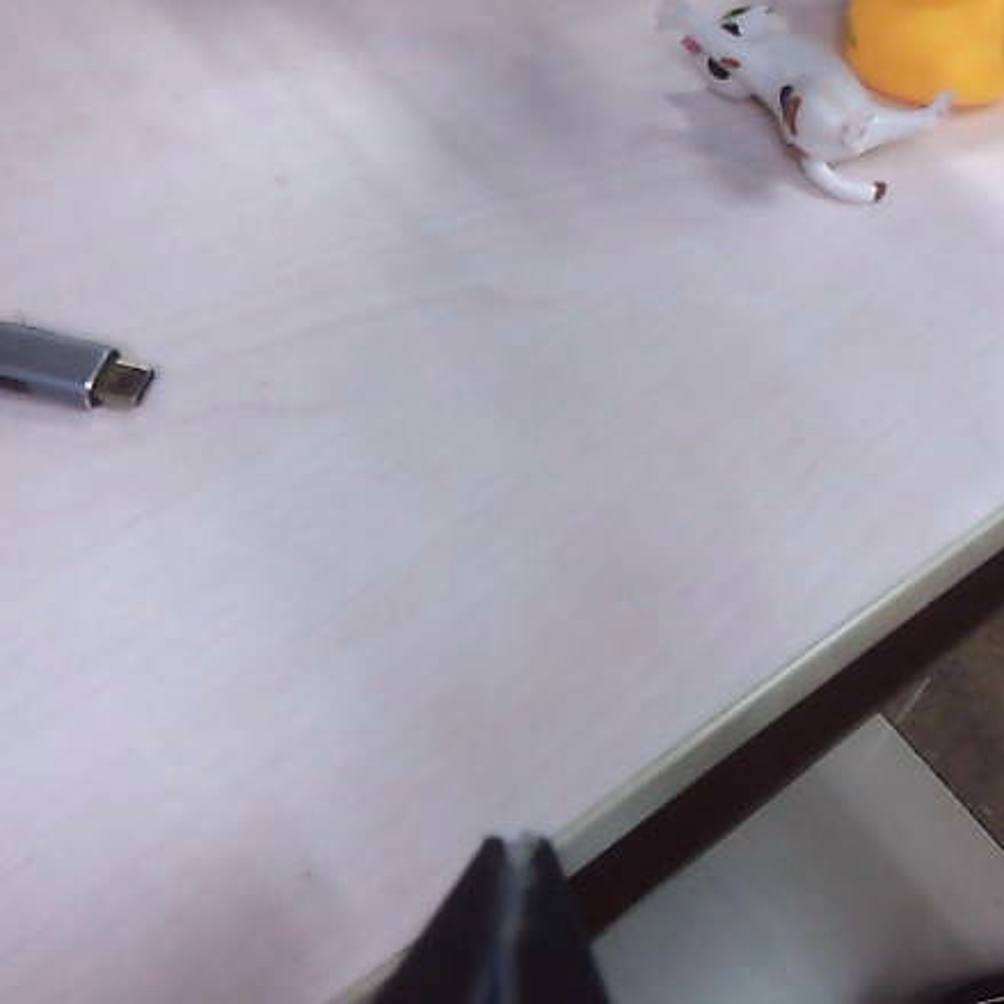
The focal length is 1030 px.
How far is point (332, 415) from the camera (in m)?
0.179
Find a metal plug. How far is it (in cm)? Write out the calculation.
Position in the image: (44, 360)
Opposite edges: (4, 386), (19, 324)
Apparent size = √((19 − 4)² + (386 − 324)²) = 64 px
True size ≈ 1.1 cm
Depth = focal length × true size ÷ apparent size = 1030 × 1.1 ÷ 64 = 17.7 cm
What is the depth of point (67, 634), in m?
0.155
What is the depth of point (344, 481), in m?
0.172
